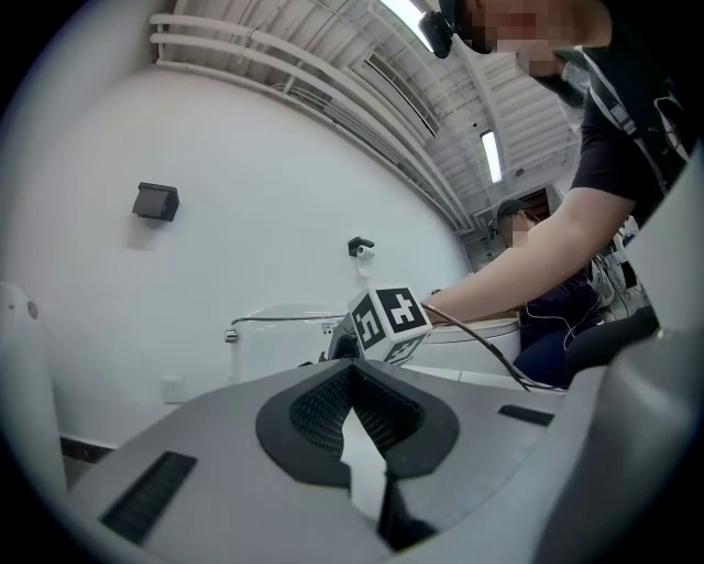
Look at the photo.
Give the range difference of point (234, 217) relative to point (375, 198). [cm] About -86cm
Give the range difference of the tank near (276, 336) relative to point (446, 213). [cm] About -274cm
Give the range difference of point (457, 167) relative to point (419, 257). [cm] About 45cm
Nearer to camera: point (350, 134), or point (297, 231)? Point (297, 231)
